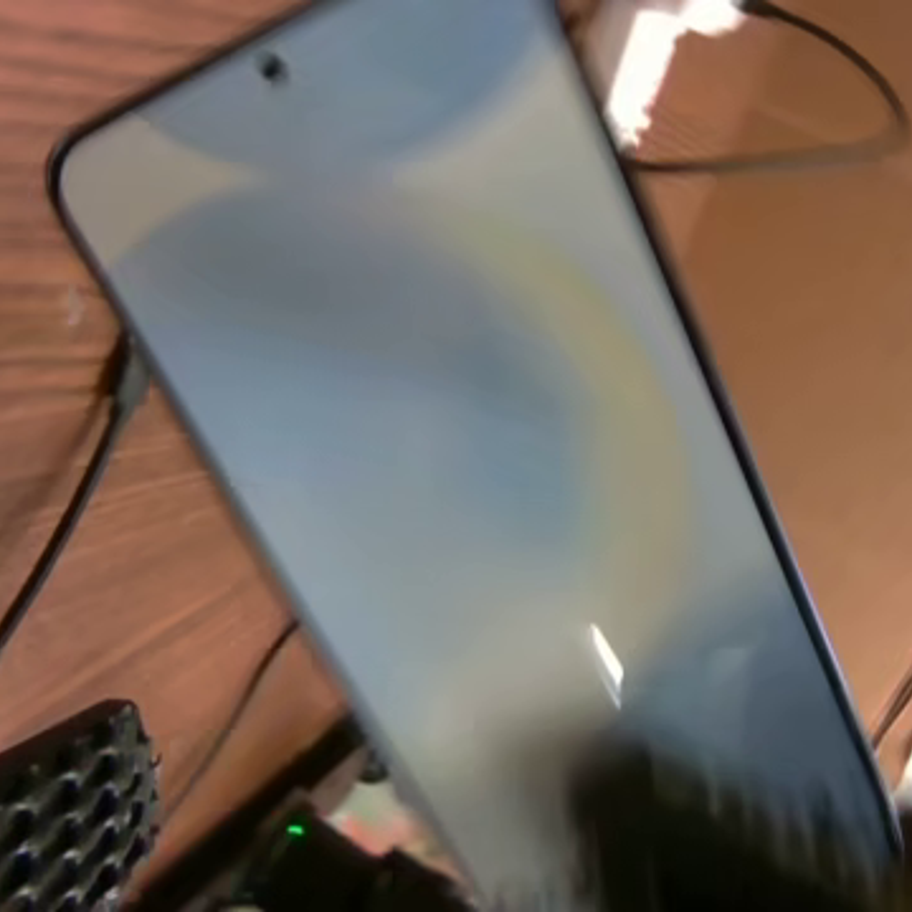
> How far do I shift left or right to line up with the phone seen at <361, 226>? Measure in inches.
1.0 in left.
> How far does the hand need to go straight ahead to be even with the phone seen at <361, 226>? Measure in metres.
0.044 m.
